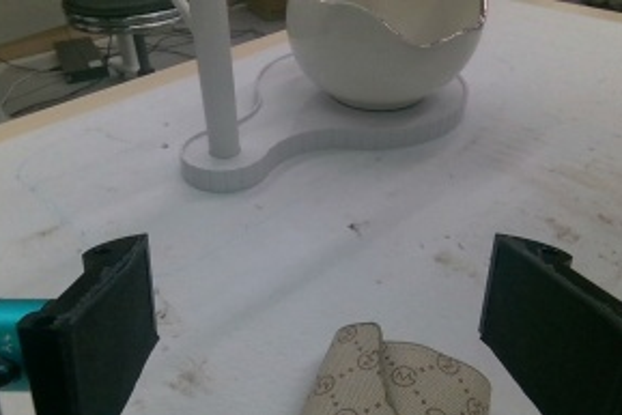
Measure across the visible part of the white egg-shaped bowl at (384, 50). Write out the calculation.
Actual size ~ 11.5 cm
Edge pixels: (295, 54), (470, 54)
Apparent size = 470 - 295 = 175 px
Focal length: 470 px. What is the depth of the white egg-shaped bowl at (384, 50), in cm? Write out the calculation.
Depth = focal length * actual size / apparent size = 470 * 11.5 / 175 = 30.9 cm
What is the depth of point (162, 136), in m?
0.346
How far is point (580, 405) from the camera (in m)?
0.078
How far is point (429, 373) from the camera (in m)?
0.165
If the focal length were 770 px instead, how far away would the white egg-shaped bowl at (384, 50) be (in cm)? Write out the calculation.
Depth = focal length * actual size / apparent size = 770 * 11.5 / 175 = 50.6 cm
